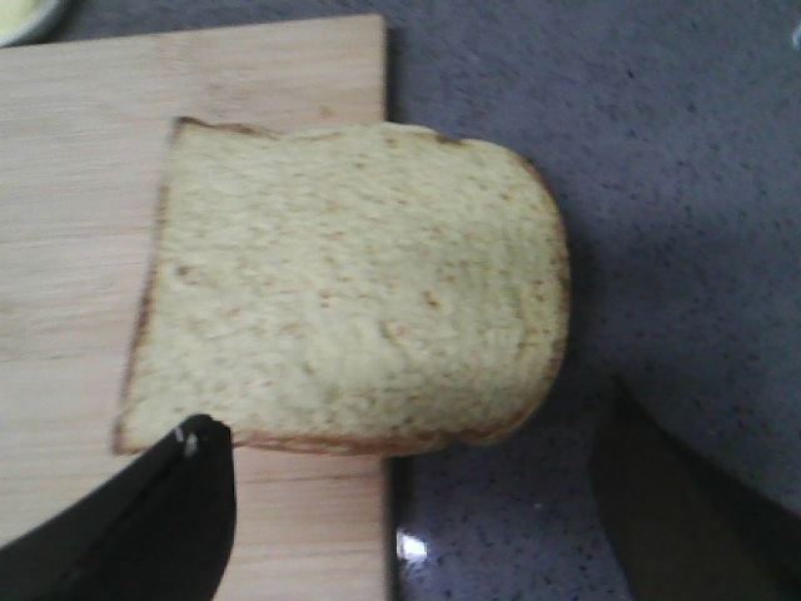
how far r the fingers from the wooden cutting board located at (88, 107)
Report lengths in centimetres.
Approximately 21.3 cm.

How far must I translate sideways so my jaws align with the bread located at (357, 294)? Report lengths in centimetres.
Close to 1.7 cm to the left.

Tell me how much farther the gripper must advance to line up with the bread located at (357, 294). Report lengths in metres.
Looks like 0.096 m.

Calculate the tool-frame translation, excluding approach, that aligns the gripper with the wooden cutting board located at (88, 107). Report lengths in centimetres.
It's 12.9 cm to the left and 5.0 cm up.

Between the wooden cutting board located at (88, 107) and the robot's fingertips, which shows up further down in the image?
The robot's fingertips are further down in the image.

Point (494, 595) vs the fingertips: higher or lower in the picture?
In the picture, point (494, 595) appears lower than the fingertips.

